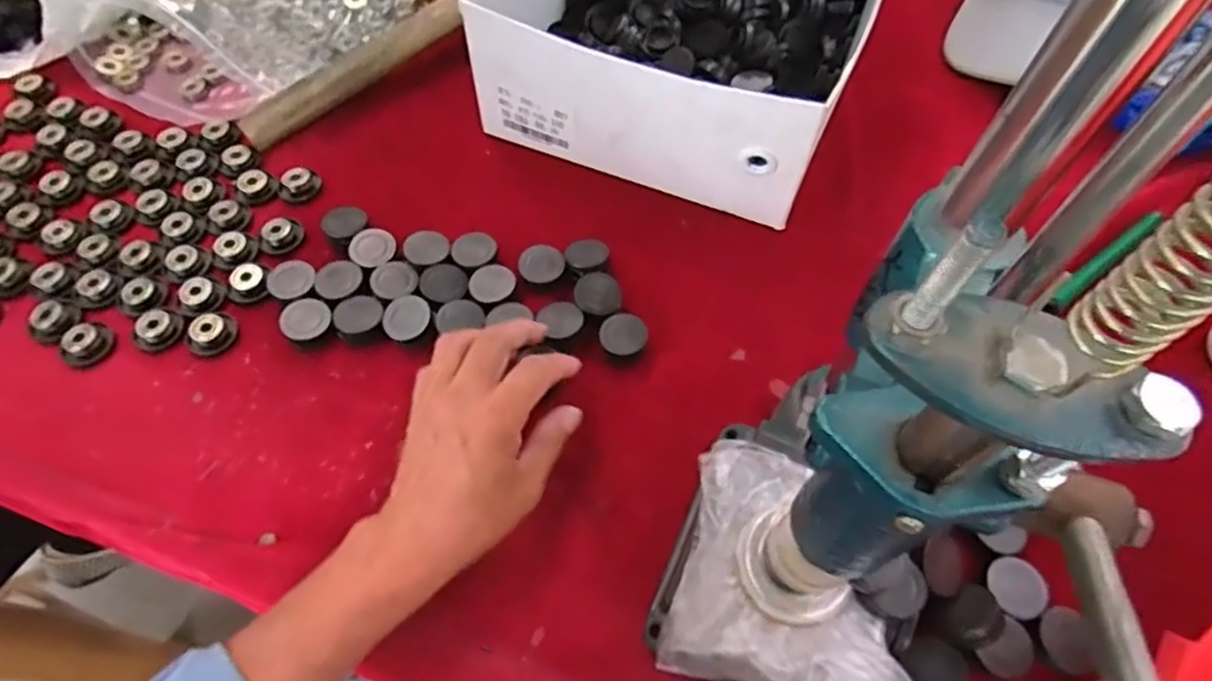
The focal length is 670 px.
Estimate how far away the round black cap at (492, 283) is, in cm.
47.3
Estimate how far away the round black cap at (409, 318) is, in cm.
45.9
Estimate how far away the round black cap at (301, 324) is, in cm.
46.3
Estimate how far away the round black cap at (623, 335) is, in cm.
46.4
